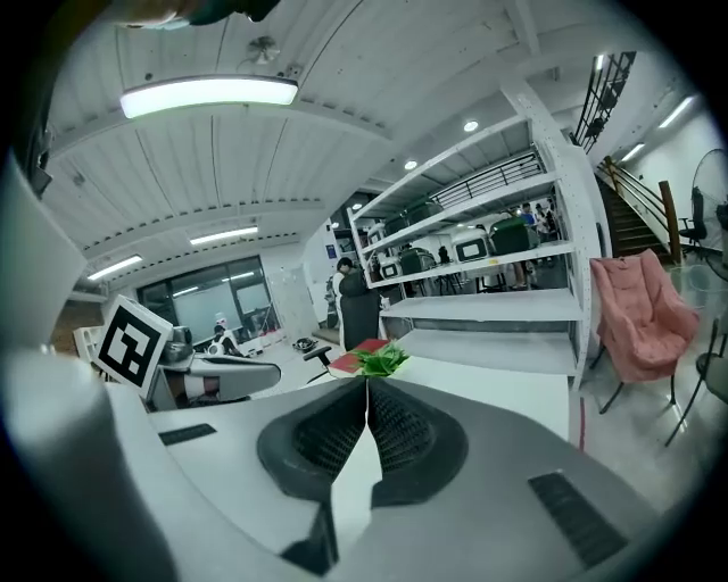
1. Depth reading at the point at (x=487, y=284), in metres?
The depth is 2.84 m.
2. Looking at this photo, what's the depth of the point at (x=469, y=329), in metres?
Looks like 1.90 m.
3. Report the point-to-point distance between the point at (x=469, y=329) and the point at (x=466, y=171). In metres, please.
Best guess: 1.73 m.
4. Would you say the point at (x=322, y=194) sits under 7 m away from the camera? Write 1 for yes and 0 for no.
1
